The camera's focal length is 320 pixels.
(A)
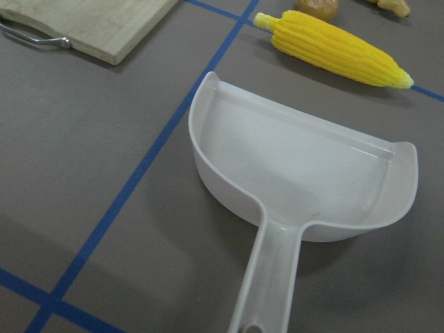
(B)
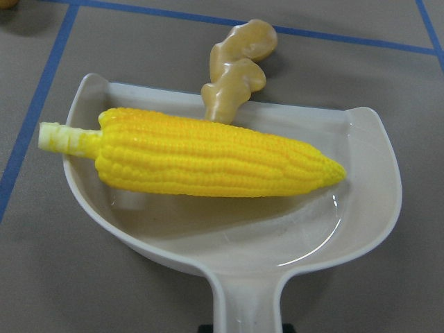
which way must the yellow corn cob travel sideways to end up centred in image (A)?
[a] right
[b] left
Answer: [b] left
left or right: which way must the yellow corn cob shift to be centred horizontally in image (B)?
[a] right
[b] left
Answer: [a] right
